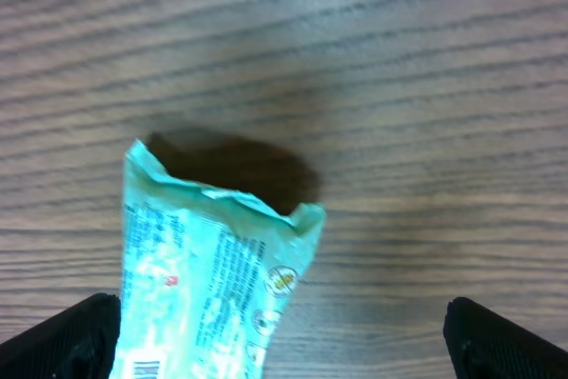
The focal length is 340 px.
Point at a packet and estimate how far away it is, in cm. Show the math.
Location: (218, 254)
Endpoints: (123, 259), (303, 271)
Size in pixels = sqrt((303 - 123)^2 + (271 - 259)^2) = 180 px
Real size: about 6.9 cm
Depth = focal length * real size / size in pixels = 340 * 6.9 / 180 = 13.0 cm
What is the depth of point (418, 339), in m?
0.17
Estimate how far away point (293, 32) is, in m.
0.13
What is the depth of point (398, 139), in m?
0.14
